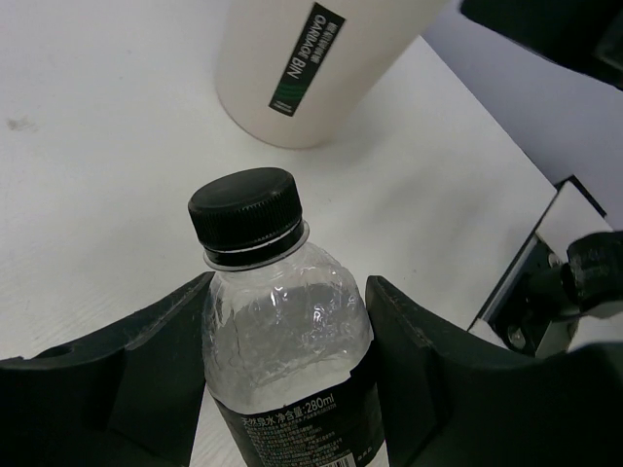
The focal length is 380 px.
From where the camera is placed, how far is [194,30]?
45.2 cm

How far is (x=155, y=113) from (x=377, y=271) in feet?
0.945

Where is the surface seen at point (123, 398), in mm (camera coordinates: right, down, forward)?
(-37, 32, 76)

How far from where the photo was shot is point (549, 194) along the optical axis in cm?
63.2

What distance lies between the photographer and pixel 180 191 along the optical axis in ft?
1.199

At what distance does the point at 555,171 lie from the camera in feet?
2.278

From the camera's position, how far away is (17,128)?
0.326 meters

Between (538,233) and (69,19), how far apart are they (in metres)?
0.660

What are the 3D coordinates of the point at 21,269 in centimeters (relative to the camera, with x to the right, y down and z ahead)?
(-21.8, 2.3, 28.7)

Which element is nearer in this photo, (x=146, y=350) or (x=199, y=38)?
(x=146, y=350)

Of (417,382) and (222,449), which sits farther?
(222,449)

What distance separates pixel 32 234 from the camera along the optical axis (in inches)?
11.79

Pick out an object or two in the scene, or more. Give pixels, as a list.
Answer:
- clear black-labelled bottle (283,351)

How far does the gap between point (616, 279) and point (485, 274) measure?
0.137 m

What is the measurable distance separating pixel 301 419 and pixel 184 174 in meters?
0.318

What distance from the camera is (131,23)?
41.9 cm

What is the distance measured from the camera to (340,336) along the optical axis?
0.106m

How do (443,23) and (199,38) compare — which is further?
(443,23)
